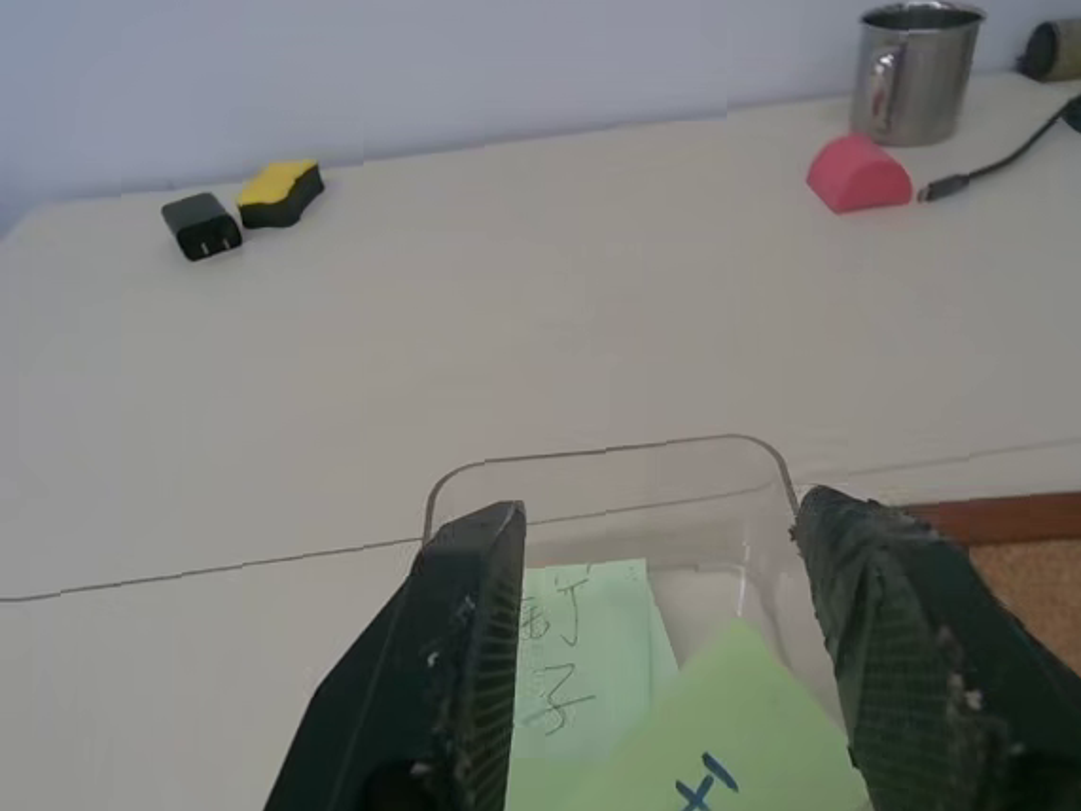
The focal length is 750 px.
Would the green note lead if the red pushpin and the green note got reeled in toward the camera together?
Yes
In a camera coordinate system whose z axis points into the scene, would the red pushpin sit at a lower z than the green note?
No
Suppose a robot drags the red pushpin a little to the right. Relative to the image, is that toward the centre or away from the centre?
Away from the centre
